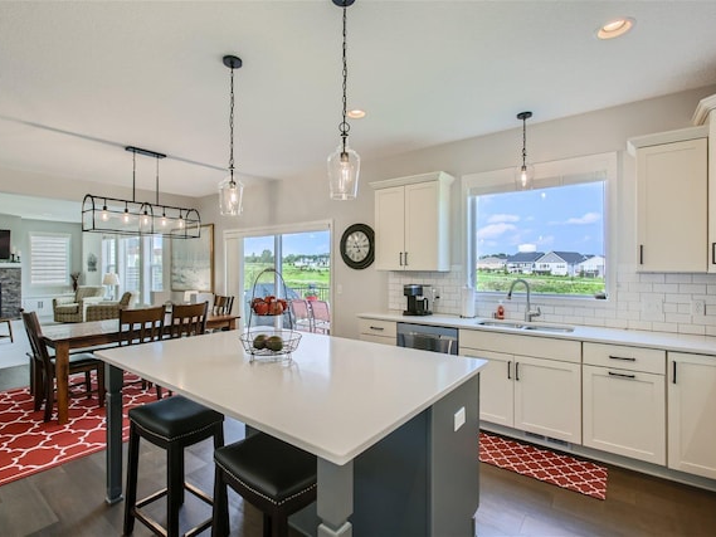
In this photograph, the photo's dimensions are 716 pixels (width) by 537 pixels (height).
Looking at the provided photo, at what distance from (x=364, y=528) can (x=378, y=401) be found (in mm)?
825

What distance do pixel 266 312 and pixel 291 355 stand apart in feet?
0.98

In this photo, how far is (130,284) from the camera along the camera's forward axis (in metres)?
9.51

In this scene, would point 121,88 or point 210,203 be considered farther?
point 210,203

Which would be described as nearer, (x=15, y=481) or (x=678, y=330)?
(x=15, y=481)

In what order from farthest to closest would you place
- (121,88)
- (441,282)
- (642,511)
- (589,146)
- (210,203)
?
1. (210,203)
2. (441,282)
3. (589,146)
4. (121,88)
5. (642,511)

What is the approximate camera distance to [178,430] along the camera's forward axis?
70.4 inches

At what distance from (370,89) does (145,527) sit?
306cm

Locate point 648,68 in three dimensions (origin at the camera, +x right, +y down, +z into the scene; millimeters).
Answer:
(1873, -1293, 2525)

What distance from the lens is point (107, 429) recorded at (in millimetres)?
2164

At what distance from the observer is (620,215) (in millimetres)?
3141

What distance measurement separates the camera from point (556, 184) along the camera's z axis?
3.43m

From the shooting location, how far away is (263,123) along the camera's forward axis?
3398mm

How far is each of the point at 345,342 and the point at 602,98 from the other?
8.77ft

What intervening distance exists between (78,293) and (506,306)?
949 centimetres

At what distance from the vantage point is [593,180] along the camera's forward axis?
3.26 m

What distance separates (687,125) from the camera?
287cm

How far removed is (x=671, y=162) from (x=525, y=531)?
2.52 m

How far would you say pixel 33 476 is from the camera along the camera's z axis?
7.99ft

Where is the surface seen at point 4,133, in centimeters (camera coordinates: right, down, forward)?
(-332, -126, 342)

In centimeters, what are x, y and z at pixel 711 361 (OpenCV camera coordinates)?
(210, 55, 234)

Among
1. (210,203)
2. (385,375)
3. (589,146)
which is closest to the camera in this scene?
(385,375)

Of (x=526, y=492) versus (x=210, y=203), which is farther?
(x=210, y=203)
